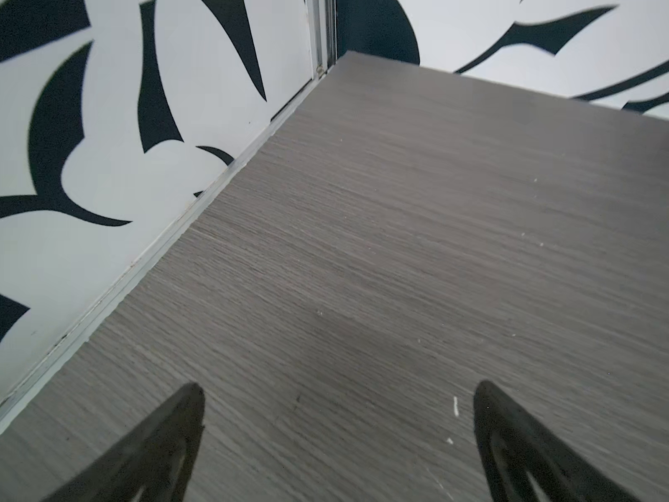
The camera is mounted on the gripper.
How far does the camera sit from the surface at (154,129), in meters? 0.26 meters
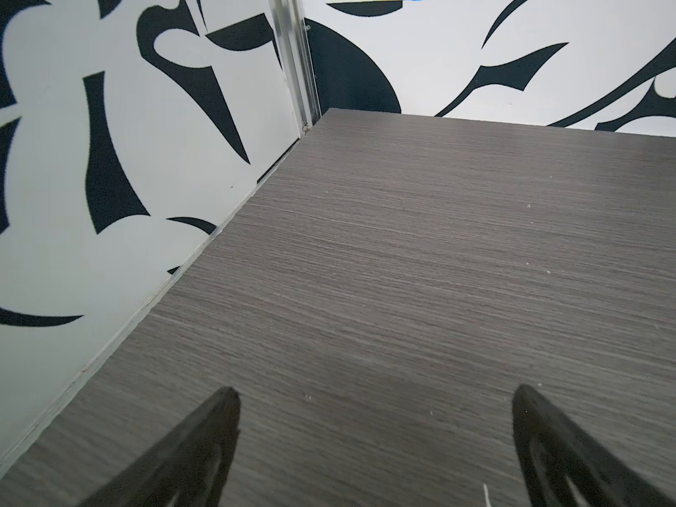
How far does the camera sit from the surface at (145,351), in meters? 0.21 meters
